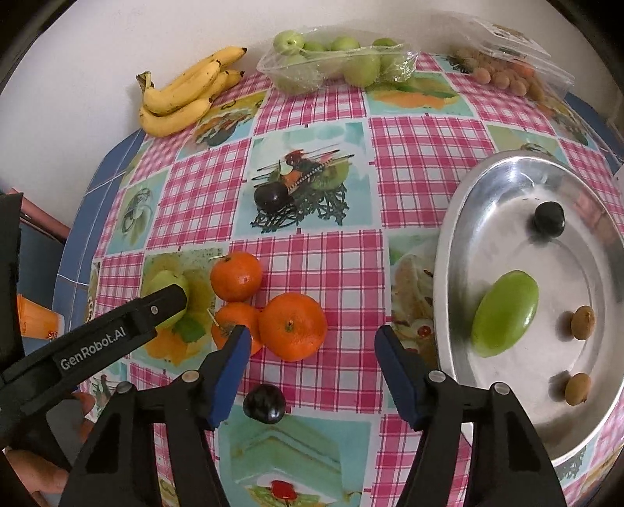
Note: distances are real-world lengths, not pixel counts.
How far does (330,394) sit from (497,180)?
18.7 cm

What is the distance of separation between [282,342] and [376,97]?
0.248 metres

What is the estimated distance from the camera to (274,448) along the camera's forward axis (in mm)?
130

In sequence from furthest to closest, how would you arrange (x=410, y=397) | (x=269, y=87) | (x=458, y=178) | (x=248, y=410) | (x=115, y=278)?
1. (x=269, y=87)
2. (x=115, y=278)
3. (x=458, y=178)
4. (x=248, y=410)
5. (x=410, y=397)

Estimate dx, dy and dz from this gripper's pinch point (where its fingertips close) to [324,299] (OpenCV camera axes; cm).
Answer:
(0.8, -1.6, 2.7)

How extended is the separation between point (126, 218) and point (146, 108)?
204 mm

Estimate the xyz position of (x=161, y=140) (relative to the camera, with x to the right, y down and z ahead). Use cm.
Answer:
(-25.7, -22.0, 31.0)

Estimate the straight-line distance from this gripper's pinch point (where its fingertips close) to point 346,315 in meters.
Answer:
0.030

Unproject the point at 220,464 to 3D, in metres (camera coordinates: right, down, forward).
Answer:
(-0.072, 0.157, 0.133)

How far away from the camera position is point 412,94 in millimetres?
192

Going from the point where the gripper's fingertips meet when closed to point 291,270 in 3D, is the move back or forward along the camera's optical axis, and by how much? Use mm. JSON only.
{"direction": "forward", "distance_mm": 39}

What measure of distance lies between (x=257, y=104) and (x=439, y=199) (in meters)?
0.251

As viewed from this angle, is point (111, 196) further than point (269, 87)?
Yes

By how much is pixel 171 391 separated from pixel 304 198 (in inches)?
6.34

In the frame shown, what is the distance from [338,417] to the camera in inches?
5.10

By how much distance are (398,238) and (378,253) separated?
18 millimetres

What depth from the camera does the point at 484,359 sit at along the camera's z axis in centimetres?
11.3

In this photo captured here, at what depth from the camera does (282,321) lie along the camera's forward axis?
123 millimetres

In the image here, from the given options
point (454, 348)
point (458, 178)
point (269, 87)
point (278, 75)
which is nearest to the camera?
point (454, 348)

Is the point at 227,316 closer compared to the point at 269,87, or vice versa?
the point at 227,316

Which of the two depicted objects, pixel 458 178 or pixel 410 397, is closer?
pixel 410 397

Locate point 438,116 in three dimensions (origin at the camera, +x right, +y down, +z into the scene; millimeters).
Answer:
(124, -147, 174)

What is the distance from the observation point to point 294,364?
0.148 meters

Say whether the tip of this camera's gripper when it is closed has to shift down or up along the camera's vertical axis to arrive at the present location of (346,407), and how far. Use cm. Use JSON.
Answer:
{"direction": "down", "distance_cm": 5.0}

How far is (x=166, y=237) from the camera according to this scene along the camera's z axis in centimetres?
21.8

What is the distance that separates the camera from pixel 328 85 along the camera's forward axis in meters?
0.212

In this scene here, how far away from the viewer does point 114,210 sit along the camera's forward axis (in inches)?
11.21
